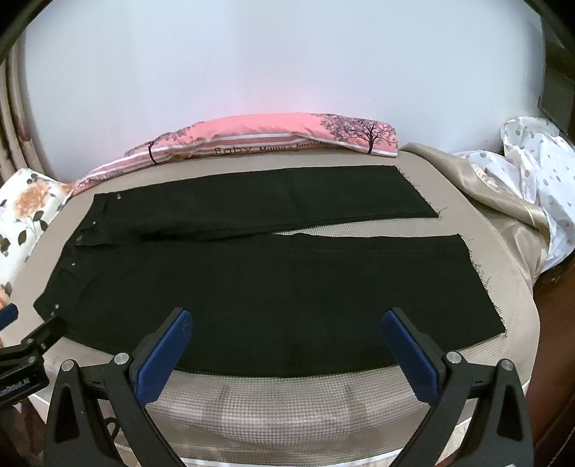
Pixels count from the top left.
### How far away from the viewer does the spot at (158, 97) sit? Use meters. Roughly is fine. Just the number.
0.56

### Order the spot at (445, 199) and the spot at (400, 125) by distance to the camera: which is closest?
spot at (445, 199)

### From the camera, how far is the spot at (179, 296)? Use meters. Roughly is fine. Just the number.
0.25

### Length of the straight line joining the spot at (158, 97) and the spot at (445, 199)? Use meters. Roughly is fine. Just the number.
0.87

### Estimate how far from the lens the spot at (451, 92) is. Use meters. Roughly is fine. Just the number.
0.54

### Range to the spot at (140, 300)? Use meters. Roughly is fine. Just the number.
0.25

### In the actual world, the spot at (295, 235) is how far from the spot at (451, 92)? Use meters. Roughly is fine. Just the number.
0.81

